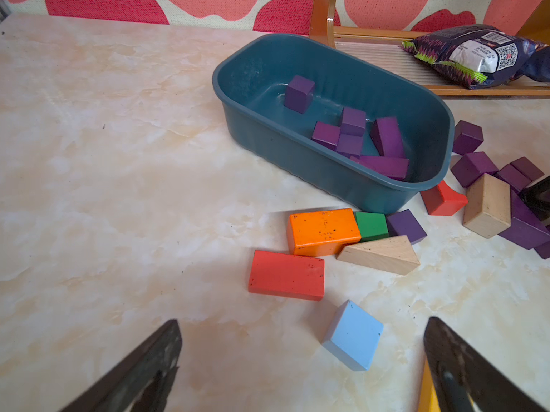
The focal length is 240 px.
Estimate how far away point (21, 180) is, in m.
0.22
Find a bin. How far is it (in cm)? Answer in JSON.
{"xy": [295, 154], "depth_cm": 23.1}
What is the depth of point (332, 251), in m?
0.21
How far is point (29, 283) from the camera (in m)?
0.18
